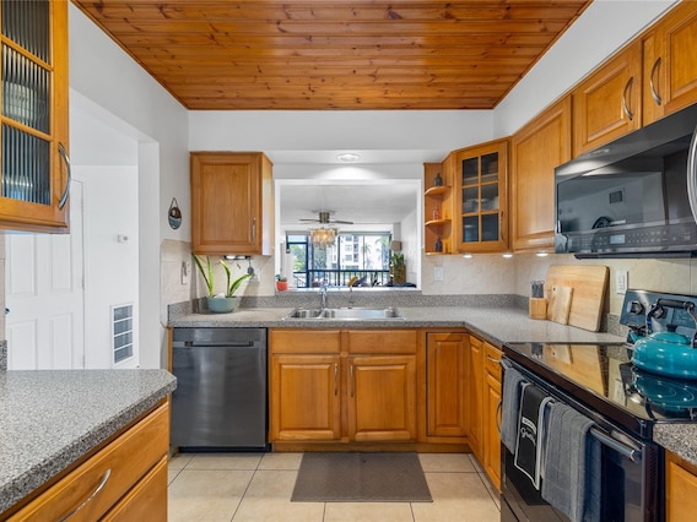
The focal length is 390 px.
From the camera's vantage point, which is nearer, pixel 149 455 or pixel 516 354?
pixel 149 455

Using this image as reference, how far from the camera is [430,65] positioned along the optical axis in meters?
2.21

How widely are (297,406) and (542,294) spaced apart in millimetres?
1720

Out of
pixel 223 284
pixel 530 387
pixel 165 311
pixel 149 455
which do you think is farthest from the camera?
pixel 223 284

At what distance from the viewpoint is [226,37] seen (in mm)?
1965

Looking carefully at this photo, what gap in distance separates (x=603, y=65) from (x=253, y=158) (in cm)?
215

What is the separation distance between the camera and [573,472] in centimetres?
110

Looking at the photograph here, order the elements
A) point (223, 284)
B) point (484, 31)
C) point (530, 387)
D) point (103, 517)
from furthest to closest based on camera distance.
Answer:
point (223, 284) > point (484, 31) > point (530, 387) > point (103, 517)

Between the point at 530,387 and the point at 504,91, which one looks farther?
the point at 504,91

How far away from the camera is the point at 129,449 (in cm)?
104

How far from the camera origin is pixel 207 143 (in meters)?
2.87

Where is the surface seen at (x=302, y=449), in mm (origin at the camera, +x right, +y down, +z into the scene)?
(-302, 1240, 2549)

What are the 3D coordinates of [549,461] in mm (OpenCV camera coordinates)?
(638, 638, 1221)

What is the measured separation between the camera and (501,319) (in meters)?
2.43

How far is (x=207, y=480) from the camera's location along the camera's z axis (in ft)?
7.37

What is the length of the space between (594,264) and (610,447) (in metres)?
1.34

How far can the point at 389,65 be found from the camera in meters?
2.21

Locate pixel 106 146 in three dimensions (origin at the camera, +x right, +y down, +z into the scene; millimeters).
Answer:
(-1732, -819, 2788)

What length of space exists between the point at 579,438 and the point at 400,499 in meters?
1.28

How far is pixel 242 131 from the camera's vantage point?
9.42ft

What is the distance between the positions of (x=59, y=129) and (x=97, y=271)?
2963 mm

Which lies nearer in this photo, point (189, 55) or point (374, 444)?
point (189, 55)

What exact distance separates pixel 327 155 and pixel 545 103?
4.93 feet
